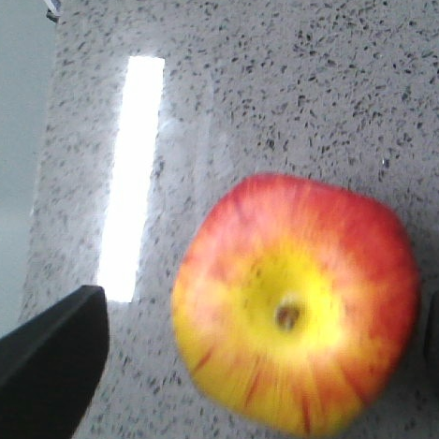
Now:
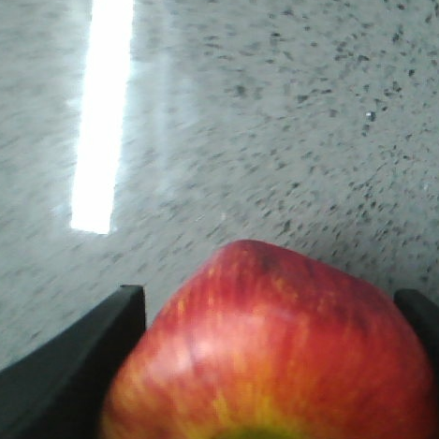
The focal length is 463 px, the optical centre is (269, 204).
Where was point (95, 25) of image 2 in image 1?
[148, 93]
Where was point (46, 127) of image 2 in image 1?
[99, 179]
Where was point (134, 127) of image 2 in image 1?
[176, 178]
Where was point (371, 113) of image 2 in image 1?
[385, 161]
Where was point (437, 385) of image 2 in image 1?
on the gripper
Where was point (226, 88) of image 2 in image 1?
[259, 142]
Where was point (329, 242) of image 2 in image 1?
hidden
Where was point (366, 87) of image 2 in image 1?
[380, 138]
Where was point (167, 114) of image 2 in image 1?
[206, 166]
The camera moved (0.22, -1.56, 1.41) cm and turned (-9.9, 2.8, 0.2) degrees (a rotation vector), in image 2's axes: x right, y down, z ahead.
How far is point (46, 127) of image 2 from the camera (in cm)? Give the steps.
Match in image 1: (99, 179)
Lens distortion: small
With the camera's turn undone = (99, 179) rotated by (9.9, -2.8, -0.2) degrees = (68, 97)
Shift in y = 97 - 127 = -30 px
Pixels from centre = 97 - 204 = -107 px
Depth = (focal length · move down - pixels from centre · move ahead) / shift = (463 · (-1.56) - (-107) · 1.41) / (-30) = (-722.28 - (-150.87)) / (-30) = -571.41 / (-30) = 19.0 cm
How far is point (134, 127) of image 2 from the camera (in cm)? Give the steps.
Match in image 1: (176, 178)
Lens distortion: small
With the camera's turn undone = (176, 178) rotated by (9.9, -2.8, -0.2) degrees = (149, 96)
Shift in y = 96 - 127 = -31 px
Pixels from centre = 96 - 204 = -108 px
Depth = (focal length · move down - pixels from centre · move ahead) / shift = (463 · (-1.56) - (-108) · 1.41) / (-31) = (-722.28 - (-152.28)) / (-31) = -570 / (-31) = 18.4 cm
